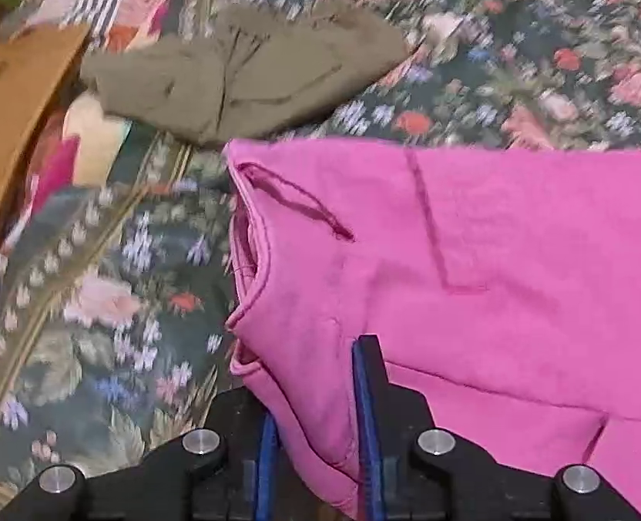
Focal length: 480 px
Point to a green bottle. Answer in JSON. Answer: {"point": null}
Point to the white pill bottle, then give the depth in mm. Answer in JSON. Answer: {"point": null, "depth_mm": null}
Find a floral bedspread. Give the pixel, then the depth in mm. Answer in JSON. Answer: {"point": [547, 28], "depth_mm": 379}
